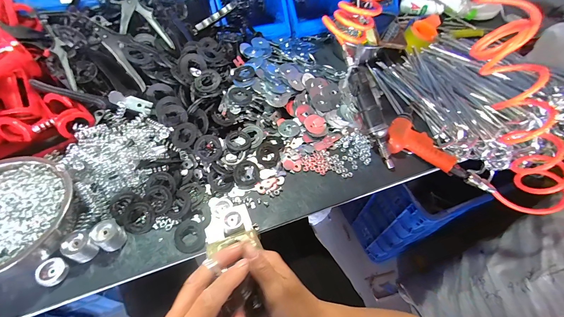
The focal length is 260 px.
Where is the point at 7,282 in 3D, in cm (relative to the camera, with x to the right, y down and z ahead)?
(-38.2, 17.3, 36.2)

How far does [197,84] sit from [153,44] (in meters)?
0.137

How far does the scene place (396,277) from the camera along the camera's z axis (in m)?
0.937

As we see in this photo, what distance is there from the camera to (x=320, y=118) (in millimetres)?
565

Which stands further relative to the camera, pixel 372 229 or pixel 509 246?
pixel 372 229

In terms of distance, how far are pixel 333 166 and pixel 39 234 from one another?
46.6 centimetres

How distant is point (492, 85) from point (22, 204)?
87.7 cm

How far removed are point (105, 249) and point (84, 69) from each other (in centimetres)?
30.4

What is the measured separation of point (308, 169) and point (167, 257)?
28.6 cm

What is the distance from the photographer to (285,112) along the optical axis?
0.576 m

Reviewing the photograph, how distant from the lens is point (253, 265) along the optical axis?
0.251m

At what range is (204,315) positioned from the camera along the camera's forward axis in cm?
20.8

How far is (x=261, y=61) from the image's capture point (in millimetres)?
596

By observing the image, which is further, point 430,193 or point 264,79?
point 430,193

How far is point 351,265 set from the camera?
1.001m

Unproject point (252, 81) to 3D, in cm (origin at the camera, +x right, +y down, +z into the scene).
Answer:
(-6.3, -16.5, 55.8)

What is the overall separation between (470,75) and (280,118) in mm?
450

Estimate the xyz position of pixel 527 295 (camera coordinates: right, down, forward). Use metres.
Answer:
(0.529, 0.297, 0.562)

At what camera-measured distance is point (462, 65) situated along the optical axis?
2.061ft

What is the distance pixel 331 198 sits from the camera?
1.578 ft

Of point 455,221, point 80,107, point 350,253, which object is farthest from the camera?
point 350,253

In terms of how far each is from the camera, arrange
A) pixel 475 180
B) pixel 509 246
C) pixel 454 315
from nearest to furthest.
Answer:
pixel 475 180 < pixel 509 246 < pixel 454 315

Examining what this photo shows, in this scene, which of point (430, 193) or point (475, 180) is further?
point (430, 193)
